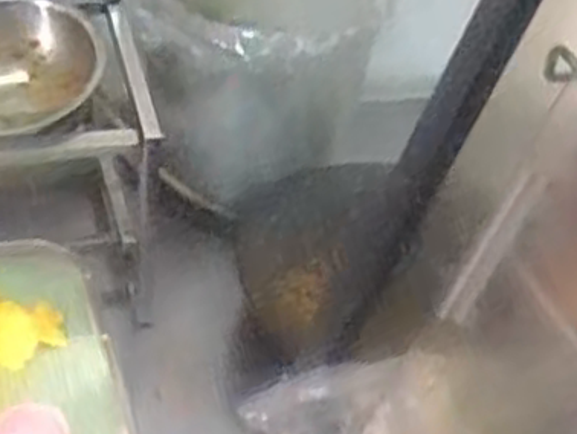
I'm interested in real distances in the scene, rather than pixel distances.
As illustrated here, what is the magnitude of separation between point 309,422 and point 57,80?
45.3 centimetres

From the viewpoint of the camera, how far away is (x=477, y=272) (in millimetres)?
603

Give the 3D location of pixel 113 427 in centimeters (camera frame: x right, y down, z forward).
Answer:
(-12.9, 15.5, 76.9)

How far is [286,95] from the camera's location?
1049 millimetres

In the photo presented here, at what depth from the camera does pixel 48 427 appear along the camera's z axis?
77.8 cm

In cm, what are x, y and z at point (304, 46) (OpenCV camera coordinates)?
(1.5, -16.3, 99.8)

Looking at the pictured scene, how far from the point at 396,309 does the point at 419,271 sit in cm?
3.3

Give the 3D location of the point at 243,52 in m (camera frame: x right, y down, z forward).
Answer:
(-0.044, -0.159, 1.007)

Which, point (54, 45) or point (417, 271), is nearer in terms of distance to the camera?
point (417, 271)

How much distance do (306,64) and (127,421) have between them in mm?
416

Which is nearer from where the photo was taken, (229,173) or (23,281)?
(23,281)

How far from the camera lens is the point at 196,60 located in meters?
1.10

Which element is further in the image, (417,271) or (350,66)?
(350,66)

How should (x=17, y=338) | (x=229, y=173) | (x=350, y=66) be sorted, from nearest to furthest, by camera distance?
(x=17, y=338), (x=350, y=66), (x=229, y=173)

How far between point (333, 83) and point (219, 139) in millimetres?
160

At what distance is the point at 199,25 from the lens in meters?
1.08

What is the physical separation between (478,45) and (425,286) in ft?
0.56

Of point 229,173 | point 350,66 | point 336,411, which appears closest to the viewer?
point 336,411

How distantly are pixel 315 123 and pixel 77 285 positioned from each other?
303 millimetres

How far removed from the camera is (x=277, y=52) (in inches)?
39.46

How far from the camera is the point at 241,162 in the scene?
1.16 meters

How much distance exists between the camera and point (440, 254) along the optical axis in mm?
711

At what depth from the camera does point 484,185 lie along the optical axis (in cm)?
69.0
